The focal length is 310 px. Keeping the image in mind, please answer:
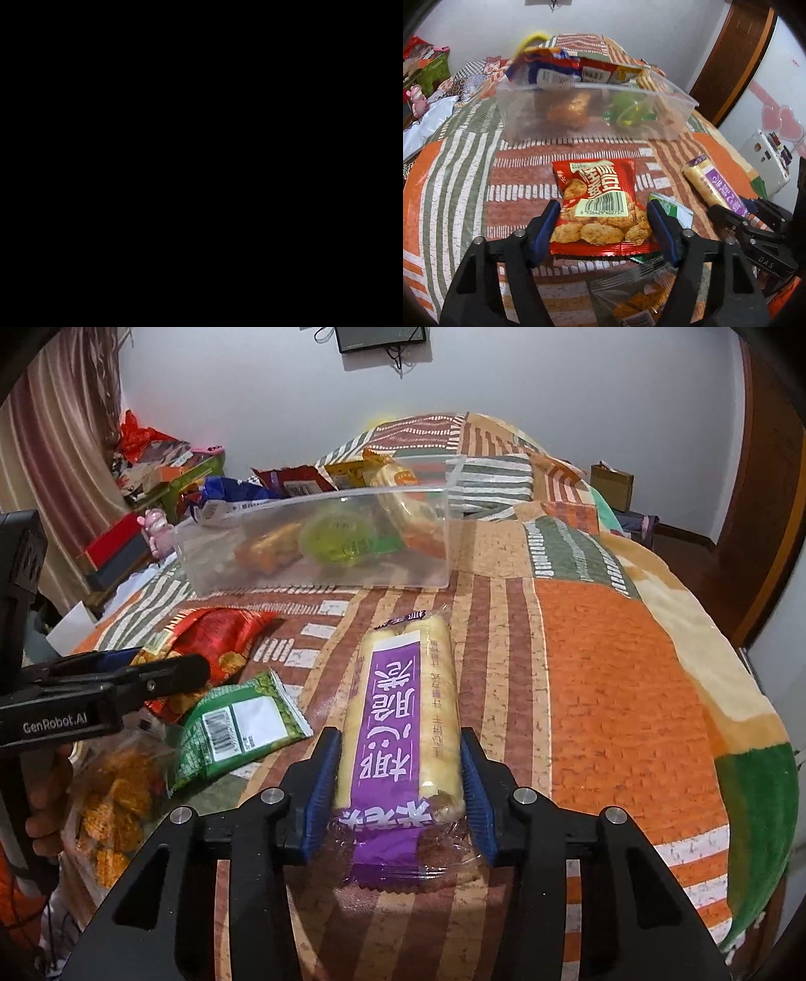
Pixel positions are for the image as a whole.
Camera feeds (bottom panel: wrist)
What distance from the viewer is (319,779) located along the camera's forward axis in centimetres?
8.3

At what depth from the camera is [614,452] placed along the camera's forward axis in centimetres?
111.0

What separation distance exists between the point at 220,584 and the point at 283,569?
0.082 m

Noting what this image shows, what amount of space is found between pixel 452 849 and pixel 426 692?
56 millimetres

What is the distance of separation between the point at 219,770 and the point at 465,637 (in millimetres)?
145

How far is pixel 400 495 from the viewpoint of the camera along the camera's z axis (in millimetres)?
168

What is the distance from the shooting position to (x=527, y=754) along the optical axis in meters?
0.121

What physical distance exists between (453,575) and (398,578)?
0.043 m

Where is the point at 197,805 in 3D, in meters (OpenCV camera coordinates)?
(-0.095, 0.069, 0.110)

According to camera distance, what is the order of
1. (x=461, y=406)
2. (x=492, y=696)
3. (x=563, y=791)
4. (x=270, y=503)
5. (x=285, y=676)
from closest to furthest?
(x=563, y=791) → (x=492, y=696) → (x=285, y=676) → (x=270, y=503) → (x=461, y=406)

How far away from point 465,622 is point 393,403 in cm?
154.2

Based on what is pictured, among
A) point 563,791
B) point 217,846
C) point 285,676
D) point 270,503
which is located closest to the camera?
point 217,846

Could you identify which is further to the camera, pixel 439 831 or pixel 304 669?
pixel 304 669

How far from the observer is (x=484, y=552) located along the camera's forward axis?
0.245 meters

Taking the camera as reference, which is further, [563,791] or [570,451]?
[570,451]

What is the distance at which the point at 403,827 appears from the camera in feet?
0.261

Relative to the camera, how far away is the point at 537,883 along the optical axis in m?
0.045

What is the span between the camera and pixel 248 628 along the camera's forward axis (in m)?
0.180

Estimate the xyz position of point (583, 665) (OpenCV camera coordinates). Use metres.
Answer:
(0.096, 0.006, 0.149)

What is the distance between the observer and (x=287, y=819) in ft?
0.222

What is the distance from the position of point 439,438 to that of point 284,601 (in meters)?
0.490

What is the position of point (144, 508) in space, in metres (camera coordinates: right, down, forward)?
(-1.392, -0.804, 1.130)

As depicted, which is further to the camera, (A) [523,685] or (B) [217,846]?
(A) [523,685]
